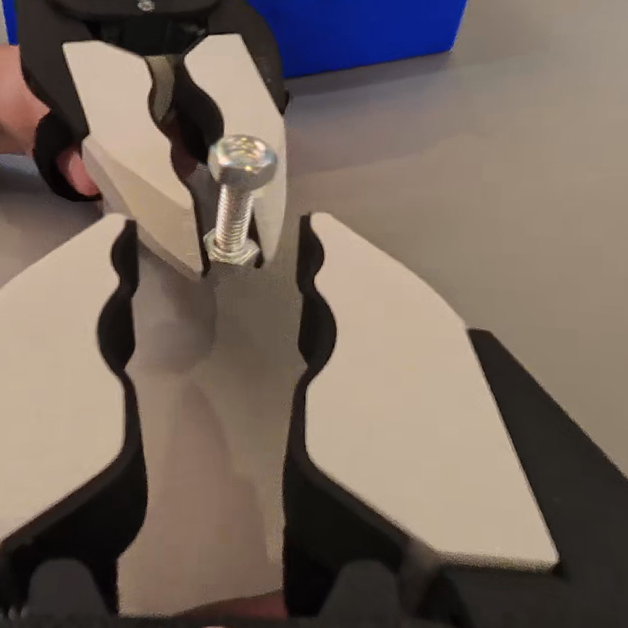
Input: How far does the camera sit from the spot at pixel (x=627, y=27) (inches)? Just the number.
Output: 16.1
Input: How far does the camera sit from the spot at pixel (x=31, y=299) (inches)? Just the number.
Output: 3.6
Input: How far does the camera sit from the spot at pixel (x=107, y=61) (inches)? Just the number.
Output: 7.2
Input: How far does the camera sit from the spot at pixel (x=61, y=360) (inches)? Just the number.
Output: 3.2
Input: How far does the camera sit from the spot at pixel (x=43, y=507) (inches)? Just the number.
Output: 2.5
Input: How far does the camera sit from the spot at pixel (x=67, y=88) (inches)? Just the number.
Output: 6.8
